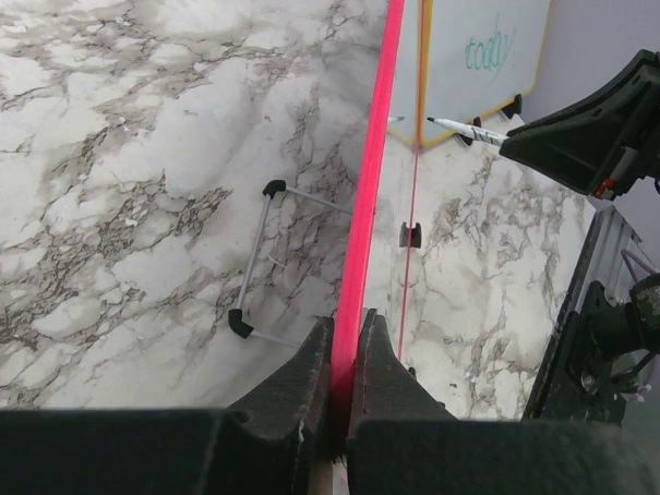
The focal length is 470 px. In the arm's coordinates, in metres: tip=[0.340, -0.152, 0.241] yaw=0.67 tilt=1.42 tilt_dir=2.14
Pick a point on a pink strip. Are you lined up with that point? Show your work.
Pink strip: at (368, 185)
Going straight down, the gripper lands at: (180, 437)
Gap right in the image ≈ -0.014 m (measured in the arm's xy plane; from this camera angle, the point appears right of the landing spot)
Gap up in the image ≈ 0.025 m
Image right, in the arm's axes = (cos(yaw), sin(yaw)) = (cos(0.67), sin(0.67)) = (0.784, 0.621)
Image up, in the arm's axes = (-sin(yaw), cos(yaw)) = (-0.621, 0.784)
Move = gap right * image right + gap up * image up = -0.014 * (0.784, 0.621) + 0.025 * (-0.621, 0.784) = (-0.027, 0.011) m
Target = tip + move = (0.340, -0.152) + (-0.027, 0.011) = (0.313, -0.141) m
Length of the move = sqrt((-0.027)^2 + 0.011^2) = 0.029 m
Lined up (within 0.02 m)? 0.029 >= 0.02, so no
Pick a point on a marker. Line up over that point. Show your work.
Marker: at (496, 141)
Going straight down, the gripper lands at: (180, 437)
Gap right in the image ≈ 0.184 m
Gap up in the image ≈ 0.236 m
Image right, in the arm's axes = (cos(yaw), sin(yaw)) = (cos(0.67), sin(0.67)) = (0.784, 0.621)
Image up, in the arm's axes = (-sin(yaw), cos(yaw)) = (-0.621, 0.784)
Move = gap right * image right + gap up * image up = 0.184 * (0.784, 0.621) + 0.236 * (-0.621, 0.784) = (-0.002, 0.299) m
Target = tip + move = (0.340, -0.152) + (-0.002, 0.299) = (0.338, 0.147) m
Length of the move = sqrt((-0.002)^2 + 0.299^2) = 0.299 m
Lined up before moving (within 0.02 m)? 0.299 >= 0.02, so no
